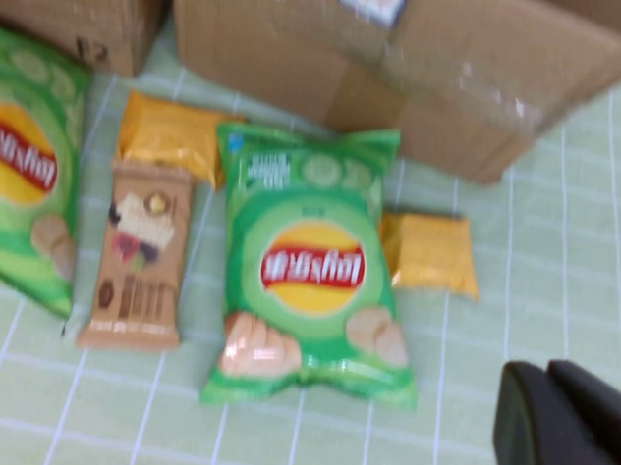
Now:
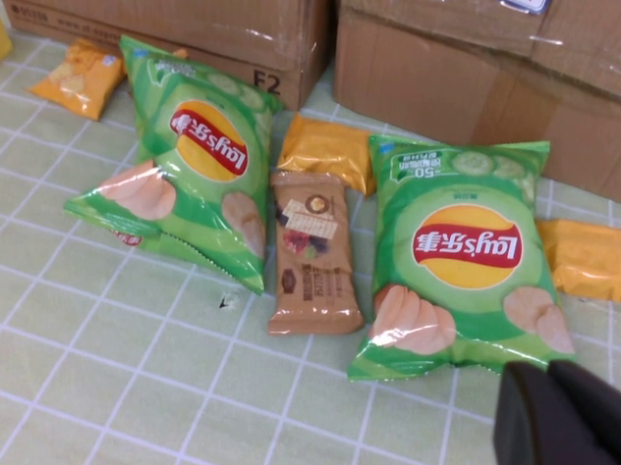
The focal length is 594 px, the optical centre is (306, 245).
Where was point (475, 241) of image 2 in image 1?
[321, 263]
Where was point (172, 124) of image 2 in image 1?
out of view
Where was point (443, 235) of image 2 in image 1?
[291, 257]
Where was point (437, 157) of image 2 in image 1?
[287, 162]
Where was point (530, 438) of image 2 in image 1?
on the gripper
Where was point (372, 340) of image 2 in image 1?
[222, 372]
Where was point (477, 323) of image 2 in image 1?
[320, 349]
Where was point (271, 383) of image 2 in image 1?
[123, 414]
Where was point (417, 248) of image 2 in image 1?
[265, 271]
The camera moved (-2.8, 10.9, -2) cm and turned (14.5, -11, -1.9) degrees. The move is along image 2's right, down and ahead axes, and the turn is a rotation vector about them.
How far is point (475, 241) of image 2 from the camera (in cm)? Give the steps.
Match in image 1: (321, 263)
Lens distortion: small
Corrected for the turn = (321, 263) rotated by (-14.5, 11, 1.9) degrees = (438, 423)
Shift in y = 423 - 241 = 182 px
Pixels from centre = 423 - 245 = 178 px
Depth = (focal length · move down - pixels from centre · move ahead) / shift = (594 · 10.9 - 178 · (-2)) / 182 = (6474.6 - (-356)) / 182 = 6830.6 / 182 = 37.5 cm
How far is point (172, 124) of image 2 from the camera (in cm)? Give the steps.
Match in image 1: out of view, so can't triangulate
Depth ≈ 39.7 cm
